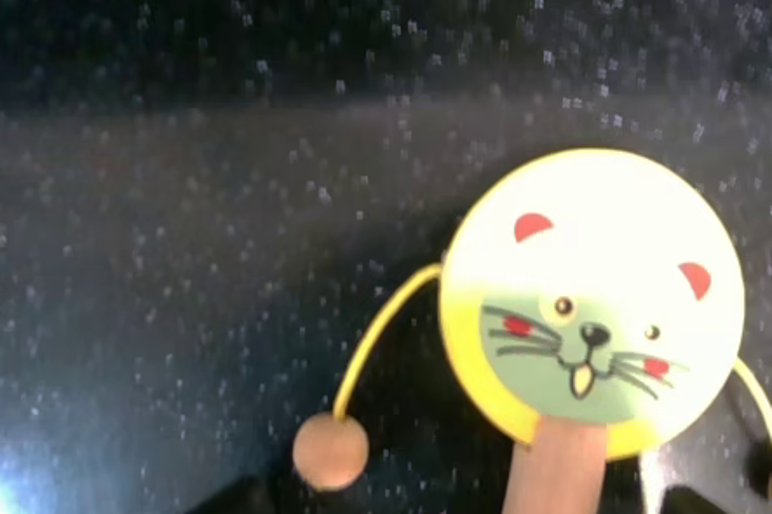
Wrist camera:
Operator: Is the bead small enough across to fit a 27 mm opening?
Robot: Yes
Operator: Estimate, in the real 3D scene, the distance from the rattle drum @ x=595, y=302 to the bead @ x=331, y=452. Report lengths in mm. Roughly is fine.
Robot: Roughly 47 mm
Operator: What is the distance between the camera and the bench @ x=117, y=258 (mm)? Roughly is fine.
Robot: Roughly 94 mm
